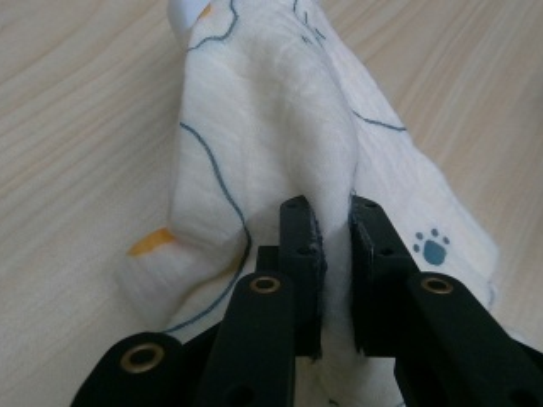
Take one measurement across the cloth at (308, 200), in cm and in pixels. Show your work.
Physical span ~ 10.5 cm
Edges: (147, 319), (405, 130)
Span in pixels = sqrt((405 - 147)**2 + (319 - 130)**2) = 320 px
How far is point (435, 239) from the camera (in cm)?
12.4
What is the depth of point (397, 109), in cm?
18.5
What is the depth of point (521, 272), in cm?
16.3
